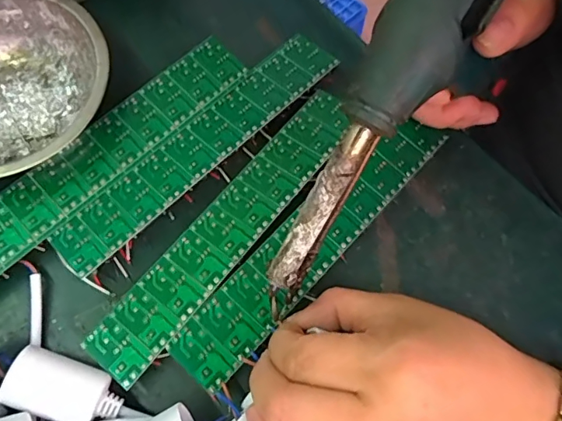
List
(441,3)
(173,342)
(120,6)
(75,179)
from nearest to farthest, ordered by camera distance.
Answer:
(441,3), (173,342), (75,179), (120,6)

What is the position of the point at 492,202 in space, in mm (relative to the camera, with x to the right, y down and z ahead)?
(130, -5, 300)

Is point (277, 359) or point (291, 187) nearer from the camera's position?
point (277, 359)

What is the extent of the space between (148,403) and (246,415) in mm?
67

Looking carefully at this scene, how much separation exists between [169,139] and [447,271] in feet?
0.599

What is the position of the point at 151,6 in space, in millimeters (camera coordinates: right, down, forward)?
(-92, -146, 345)

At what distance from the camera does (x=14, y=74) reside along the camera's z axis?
0.316m

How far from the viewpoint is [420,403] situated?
184mm

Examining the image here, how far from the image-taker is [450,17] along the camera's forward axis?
201mm

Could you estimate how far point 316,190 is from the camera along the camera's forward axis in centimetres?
22.3

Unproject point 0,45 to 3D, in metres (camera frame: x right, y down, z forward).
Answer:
(-0.183, -0.108, 0.314)

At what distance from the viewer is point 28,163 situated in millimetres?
258

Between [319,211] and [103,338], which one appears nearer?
[319,211]

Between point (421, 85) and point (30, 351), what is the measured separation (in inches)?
8.56

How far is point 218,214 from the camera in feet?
0.903

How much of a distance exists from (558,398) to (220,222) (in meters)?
0.182

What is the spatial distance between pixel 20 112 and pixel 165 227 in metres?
0.123

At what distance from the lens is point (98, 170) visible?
0.922 feet

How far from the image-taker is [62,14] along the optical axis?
0.968ft

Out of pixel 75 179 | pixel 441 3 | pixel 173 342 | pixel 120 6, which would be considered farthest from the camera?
pixel 120 6

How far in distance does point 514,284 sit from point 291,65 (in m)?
0.191

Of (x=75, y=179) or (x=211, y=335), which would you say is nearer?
(x=211, y=335)

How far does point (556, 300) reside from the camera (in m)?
0.280
